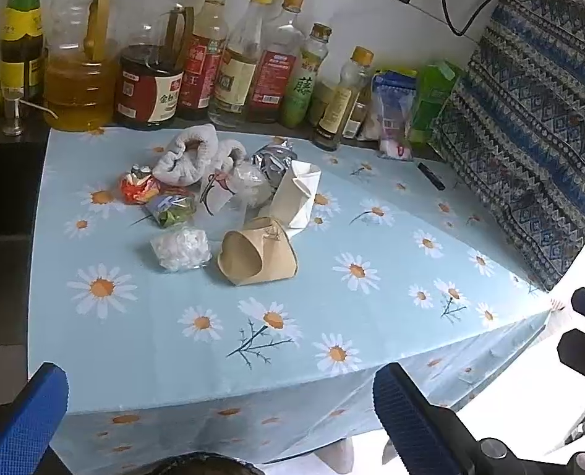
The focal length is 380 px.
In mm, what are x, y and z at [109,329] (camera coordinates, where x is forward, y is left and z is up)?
(306, 162, -82)

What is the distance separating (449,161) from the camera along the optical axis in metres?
0.908

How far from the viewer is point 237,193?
1.361ft

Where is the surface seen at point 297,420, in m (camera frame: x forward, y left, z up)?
(0.466, -0.013, -0.240)

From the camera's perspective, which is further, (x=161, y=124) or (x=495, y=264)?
(x=495, y=264)

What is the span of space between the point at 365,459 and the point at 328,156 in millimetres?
1086

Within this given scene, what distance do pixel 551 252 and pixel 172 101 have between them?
760mm

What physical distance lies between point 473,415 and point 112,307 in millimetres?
1680

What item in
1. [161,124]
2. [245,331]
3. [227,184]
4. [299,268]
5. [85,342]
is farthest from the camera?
[161,124]

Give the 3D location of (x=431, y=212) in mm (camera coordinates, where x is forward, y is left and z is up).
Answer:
(687, -263, 49)

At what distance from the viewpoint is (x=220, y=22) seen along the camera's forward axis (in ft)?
1.691

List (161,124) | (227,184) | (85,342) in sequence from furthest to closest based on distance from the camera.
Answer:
(161,124) > (227,184) > (85,342)

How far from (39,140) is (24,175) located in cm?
6.4

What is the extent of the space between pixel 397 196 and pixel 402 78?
0.274m

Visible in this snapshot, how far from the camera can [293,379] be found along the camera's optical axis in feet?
1.132

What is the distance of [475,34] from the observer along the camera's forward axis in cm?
75.8

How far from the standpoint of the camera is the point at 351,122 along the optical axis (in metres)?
0.743

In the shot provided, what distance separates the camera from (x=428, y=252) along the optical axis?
58.6 centimetres

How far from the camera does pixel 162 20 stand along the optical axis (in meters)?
0.458

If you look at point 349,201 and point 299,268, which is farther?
point 349,201

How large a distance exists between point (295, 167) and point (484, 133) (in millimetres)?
592

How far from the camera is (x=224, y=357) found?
1.093ft

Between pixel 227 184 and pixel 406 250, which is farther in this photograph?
pixel 406 250
